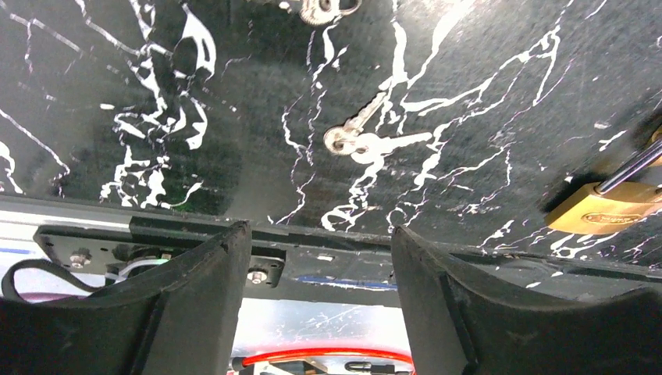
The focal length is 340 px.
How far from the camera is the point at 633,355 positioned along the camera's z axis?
3.7 centimetres

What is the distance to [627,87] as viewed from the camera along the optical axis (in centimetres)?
16.3

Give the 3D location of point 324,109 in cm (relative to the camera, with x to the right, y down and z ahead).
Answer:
(0.0, -4.1, 17.2)

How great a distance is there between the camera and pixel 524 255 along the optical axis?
12.31 inches

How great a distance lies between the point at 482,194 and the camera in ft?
0.76

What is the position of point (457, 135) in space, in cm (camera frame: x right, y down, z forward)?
(7.4, -3.1, 18.8)

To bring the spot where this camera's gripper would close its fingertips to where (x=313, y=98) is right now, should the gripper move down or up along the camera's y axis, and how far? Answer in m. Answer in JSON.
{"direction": "up", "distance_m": 0.063}

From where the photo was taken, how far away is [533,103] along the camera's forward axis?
0.559 feet

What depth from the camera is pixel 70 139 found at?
18.6cm

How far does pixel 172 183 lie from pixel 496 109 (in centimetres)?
19.6

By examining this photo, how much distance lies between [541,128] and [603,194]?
7.3 centimetres

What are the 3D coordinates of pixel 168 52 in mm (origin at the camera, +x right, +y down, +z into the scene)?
(-68, -60, 146)

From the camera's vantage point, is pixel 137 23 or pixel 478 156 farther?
pixel 478 156

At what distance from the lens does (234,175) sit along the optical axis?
0.21 m

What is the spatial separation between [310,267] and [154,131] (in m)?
0.20

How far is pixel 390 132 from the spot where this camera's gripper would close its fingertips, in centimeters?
7.2

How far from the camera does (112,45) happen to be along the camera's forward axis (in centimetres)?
14.3

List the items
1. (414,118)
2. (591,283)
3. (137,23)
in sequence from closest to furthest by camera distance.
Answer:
1. (137,23)
2. (414,118)
3. (591,283)

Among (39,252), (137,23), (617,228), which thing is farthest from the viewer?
(39,252)

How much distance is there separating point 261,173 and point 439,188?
118 mm

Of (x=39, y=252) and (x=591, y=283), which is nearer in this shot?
(x=39, y=252)

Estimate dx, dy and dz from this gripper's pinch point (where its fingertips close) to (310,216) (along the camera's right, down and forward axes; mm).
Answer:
(-9, 2, 102)

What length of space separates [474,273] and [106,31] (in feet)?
0.54

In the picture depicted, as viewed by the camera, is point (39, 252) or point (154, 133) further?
point (39, 252)

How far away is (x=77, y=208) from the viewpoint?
0.812 ft

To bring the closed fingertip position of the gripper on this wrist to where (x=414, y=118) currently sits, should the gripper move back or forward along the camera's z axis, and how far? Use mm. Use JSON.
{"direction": "forward", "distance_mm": 28}

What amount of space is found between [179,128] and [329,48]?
9.1 centimetres
